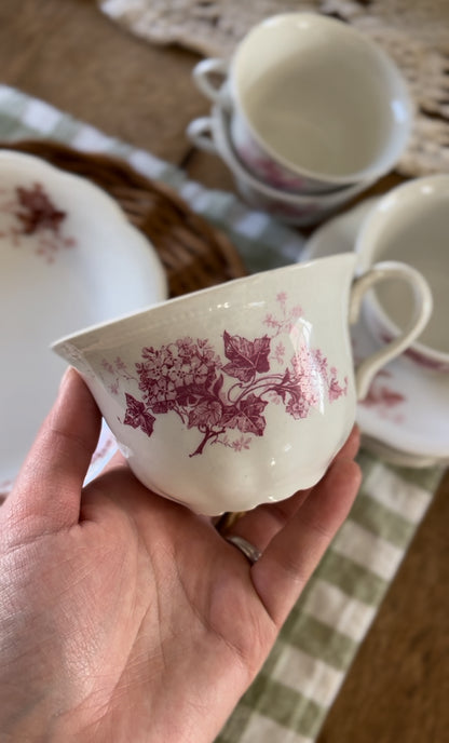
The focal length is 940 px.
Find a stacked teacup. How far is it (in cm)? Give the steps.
Position in the image: (304, 115)
Endpoints: (192, 121), (412, 119)
Size in the image = √((412 − 192)² + (121 − 119)²) = 220 px
Actual size ≈ 10.6 cm
Distance from the camera = focal length × actual size / size in the image = 940 × 10.6 / 220 = 45.3 cm
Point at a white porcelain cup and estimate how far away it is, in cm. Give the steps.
Position in the image: (234, 382)
Endpoints: (111, 428), (419, 305)
Size in the image = √((419 − 111)² + (428 − 305)²) = 332 px
Actual size ≈ 10.0 cm
Distance from the camera = focal length × actual size / size in the image = 940 × 10.0 / 332 = 28.3 cm
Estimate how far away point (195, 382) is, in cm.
27.9
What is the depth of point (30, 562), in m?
0.295
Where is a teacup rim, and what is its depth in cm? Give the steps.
Position in the image: (132, 319)
Endpoints: (50, 347), (352, 252)
Size in the image = √((352 − 50)² + (347 − 252)²) = 317 px
Actual size ≈ 9.0 cm
Distance from the camera = focal length × actual size / size in the image = 940 × 9.0 / 317 = 26.7 cm
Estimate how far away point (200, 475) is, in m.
0.287
